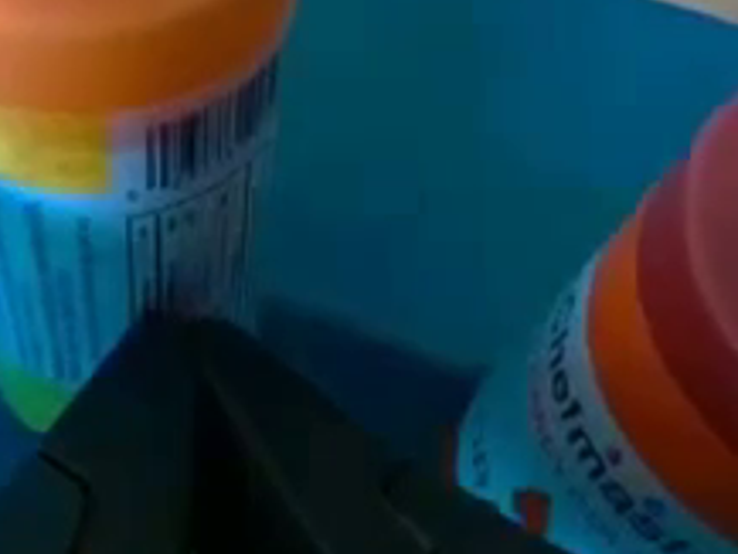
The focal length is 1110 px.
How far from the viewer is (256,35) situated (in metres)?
0.08

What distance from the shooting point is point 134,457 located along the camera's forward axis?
0.07m

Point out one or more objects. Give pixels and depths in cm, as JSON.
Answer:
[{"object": "upright orange bottle", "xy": [90, 5], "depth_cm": 7.0}]

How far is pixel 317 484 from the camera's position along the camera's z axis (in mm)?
74

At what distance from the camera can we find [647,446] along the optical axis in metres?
0.09

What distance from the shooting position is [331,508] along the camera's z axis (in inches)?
2.79

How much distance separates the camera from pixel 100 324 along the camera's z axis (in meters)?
0.10
